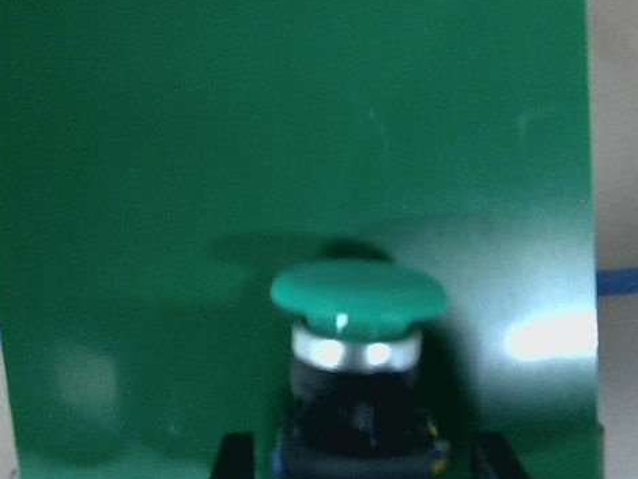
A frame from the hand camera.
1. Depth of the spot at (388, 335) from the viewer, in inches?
About 5.7 inches from the camera.
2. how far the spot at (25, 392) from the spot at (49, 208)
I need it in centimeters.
4.5 centimeters
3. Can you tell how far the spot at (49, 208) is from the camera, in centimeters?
Maybe 14.7 centimeters.
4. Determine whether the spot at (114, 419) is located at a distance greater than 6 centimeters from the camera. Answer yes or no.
yes
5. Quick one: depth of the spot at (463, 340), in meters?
Maybe 0.160 meters.
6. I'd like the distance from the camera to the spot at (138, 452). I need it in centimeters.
15.6 centimeters, roughly.
